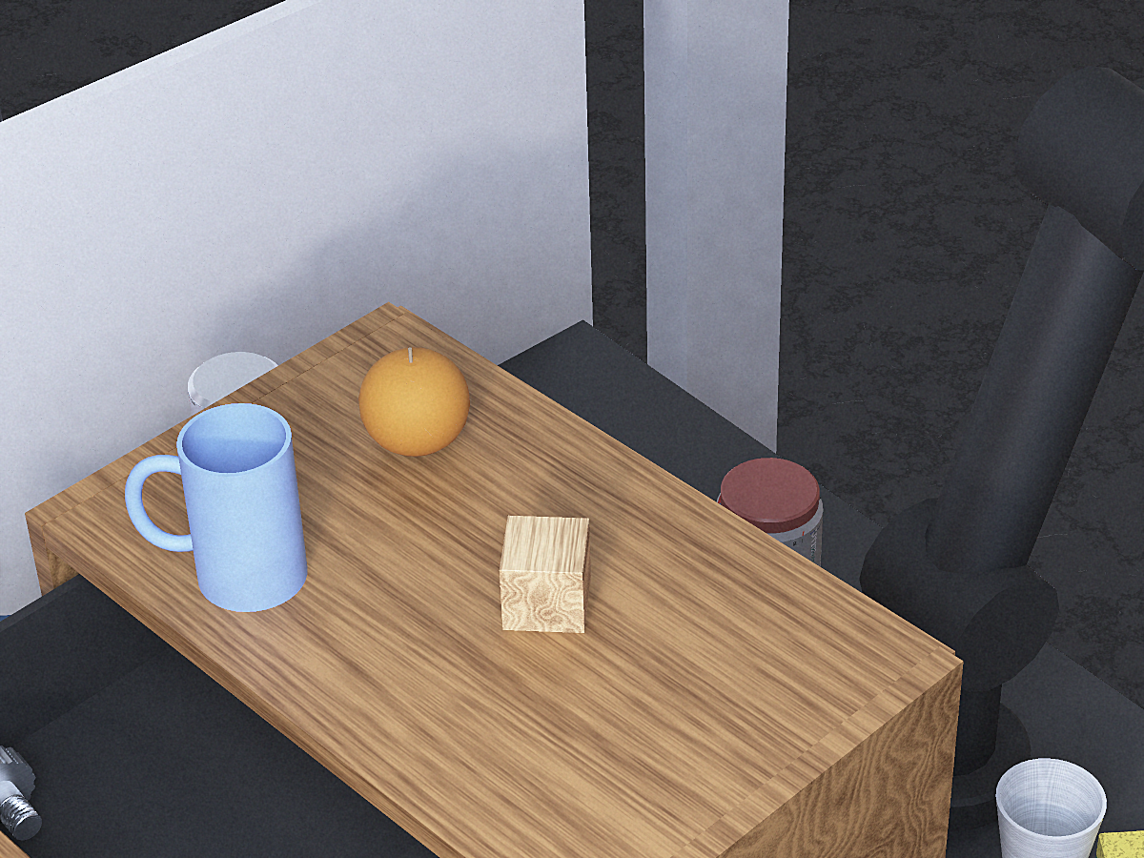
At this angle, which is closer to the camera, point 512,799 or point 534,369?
point 512,799

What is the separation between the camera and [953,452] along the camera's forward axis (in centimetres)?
374.9

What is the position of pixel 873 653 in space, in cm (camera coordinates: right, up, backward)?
(17.5, -13.0, -155.5)

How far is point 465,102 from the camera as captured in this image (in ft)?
7.49

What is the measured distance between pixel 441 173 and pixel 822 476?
59.51 inches

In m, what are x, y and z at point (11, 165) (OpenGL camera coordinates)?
(-0.417, 0.196, -1.997)

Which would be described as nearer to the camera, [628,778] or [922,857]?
[628,778]

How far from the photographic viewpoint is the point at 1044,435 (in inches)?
72.59

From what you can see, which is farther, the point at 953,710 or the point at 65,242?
the point at 65,242

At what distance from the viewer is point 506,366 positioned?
2.48 metres

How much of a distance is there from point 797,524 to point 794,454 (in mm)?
1667

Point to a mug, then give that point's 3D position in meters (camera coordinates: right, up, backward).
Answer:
(234, 508), at (-0.195, -0.046, -1.544)

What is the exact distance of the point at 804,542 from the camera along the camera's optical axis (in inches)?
82.89

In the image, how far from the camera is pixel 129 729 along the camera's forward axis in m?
1.71

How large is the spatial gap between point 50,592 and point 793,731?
485 millimetres

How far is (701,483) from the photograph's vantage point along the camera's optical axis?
7.681ft

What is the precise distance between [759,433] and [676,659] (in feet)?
5.84

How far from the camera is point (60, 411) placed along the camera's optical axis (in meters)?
2.15
